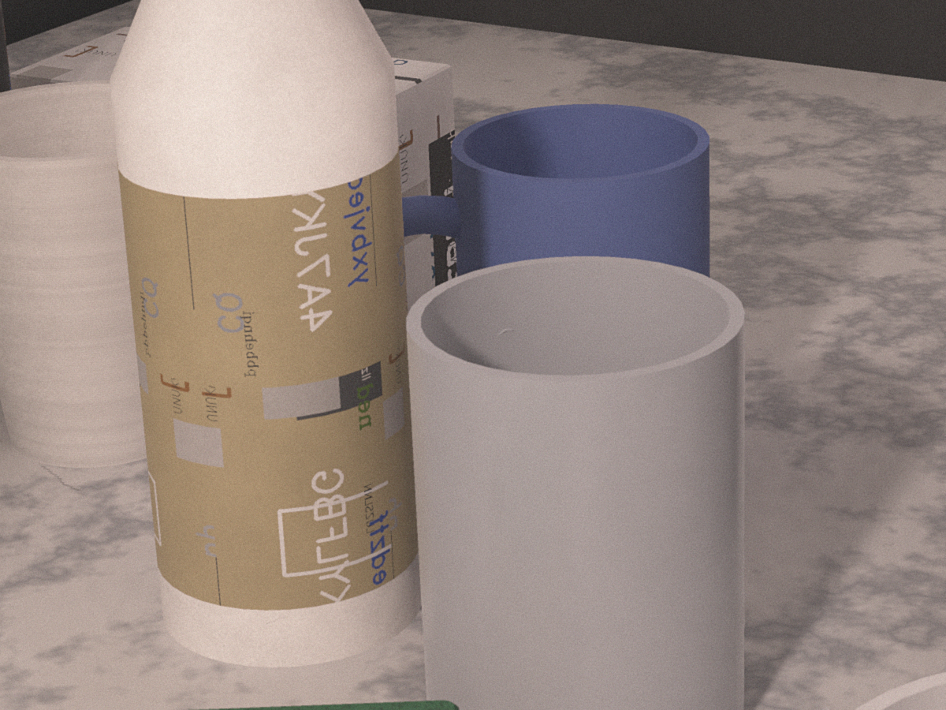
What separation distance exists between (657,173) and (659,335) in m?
0.077

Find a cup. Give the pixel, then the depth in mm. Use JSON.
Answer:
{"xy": [65, 281], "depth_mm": 654}

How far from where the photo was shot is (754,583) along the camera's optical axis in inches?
23.78

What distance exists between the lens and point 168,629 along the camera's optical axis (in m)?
0.593

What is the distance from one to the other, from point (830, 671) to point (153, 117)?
19.6 cm

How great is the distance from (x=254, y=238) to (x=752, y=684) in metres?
0.151

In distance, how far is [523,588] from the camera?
504 mm

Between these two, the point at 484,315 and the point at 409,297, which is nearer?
the point at 484,315

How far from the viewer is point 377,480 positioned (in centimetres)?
56.9

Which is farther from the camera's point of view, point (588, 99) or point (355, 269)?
point (588, 99)

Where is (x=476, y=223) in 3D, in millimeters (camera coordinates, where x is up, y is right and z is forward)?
(33, 1, 625)

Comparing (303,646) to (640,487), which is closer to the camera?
(640,487)

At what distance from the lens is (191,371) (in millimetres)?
551

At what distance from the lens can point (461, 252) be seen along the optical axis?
0.637m

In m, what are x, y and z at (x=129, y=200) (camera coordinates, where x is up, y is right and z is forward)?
(0.034, -0.076, 0.549)

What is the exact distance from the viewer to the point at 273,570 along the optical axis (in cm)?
56.6

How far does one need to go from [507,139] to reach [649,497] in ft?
0.616

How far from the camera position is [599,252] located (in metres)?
0.613
